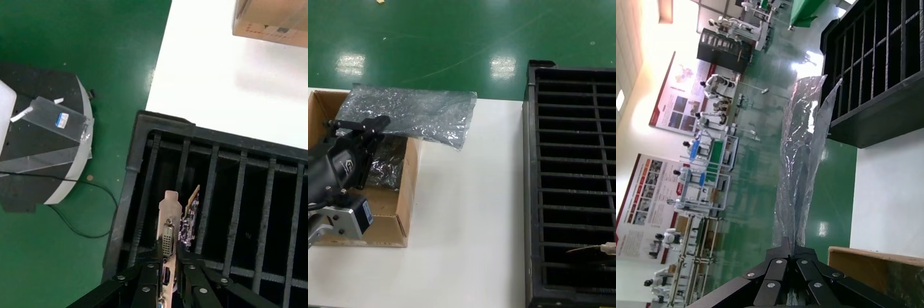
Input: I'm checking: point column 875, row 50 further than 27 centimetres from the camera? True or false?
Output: True.
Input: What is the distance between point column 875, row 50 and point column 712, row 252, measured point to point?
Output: 655 centimetres.
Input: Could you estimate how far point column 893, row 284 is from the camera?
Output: 45 centimetres.
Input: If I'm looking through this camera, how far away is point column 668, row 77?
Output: 806 centimetres.
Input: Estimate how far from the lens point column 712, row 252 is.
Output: 627 centimetres.
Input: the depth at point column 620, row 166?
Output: 720 centimetres.
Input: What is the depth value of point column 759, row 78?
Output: 649 centimetres.
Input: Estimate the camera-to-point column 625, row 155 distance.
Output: 731 centimetres.
